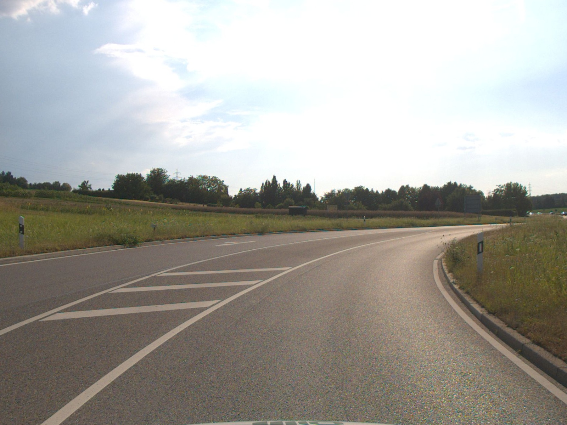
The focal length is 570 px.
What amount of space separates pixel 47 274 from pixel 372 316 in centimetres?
770

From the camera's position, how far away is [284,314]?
341 inches

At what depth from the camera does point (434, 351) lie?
654 centimetres

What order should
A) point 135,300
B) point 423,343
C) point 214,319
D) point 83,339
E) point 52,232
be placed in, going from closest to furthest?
point 83,339 → point 423,343 → point 214,319 → point 135,300 → point 52,232

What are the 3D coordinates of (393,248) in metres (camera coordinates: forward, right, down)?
(24.58, 4.67, 1.48)

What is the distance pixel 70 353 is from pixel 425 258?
15.5 meters

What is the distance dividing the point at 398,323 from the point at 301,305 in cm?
184

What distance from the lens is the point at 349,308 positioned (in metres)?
9.38

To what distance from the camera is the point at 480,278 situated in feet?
38.0

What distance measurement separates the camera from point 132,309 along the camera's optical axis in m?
8.54

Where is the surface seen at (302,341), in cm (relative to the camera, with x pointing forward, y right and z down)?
(693, 22, 149)

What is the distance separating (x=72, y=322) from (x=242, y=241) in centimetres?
1912

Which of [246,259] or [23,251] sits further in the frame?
[246,259]

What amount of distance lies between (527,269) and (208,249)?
12.3 meters

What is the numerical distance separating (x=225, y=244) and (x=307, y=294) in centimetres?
1432

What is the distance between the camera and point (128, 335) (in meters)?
6.77

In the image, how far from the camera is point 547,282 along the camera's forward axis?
10023 millimetres

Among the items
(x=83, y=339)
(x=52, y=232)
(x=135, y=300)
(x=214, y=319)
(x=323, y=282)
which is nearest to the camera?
(x=83, y=339)

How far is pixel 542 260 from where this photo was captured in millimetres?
13469

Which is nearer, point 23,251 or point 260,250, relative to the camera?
point 23,251

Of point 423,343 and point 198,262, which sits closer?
point 423,343

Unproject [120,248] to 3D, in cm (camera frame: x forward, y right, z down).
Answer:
(2018, -580, 121)

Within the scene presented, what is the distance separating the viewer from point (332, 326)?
7934 mm
